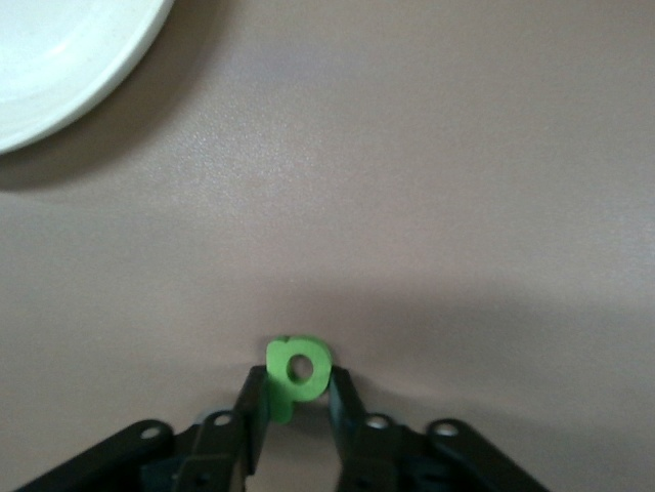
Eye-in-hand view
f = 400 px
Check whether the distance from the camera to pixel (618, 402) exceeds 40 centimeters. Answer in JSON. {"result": false}
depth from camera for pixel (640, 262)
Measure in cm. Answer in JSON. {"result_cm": 14.9}
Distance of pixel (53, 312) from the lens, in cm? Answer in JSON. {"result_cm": 16.2}
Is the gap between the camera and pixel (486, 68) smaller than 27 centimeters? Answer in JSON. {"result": true}
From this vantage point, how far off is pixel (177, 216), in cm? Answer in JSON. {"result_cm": 15.8}
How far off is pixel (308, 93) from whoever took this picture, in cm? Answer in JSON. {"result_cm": 15.5}
